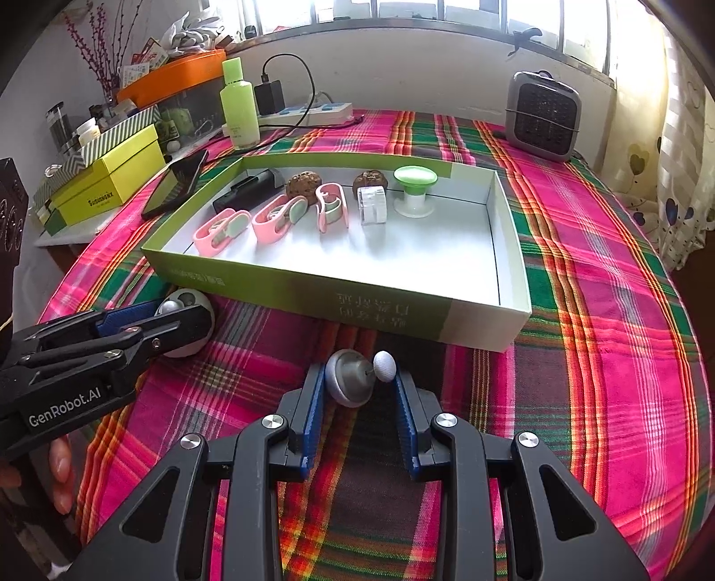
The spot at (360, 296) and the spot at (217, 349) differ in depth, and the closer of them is the spot at (360, 296).
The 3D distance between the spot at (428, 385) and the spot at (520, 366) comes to 5 cm.
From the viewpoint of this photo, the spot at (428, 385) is 12 cm away.
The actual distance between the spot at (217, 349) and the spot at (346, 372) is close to 8 cm.
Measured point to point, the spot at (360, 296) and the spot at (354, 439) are 6 cm apart.
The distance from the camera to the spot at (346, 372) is 11 cm.
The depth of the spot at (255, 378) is 13 cm.
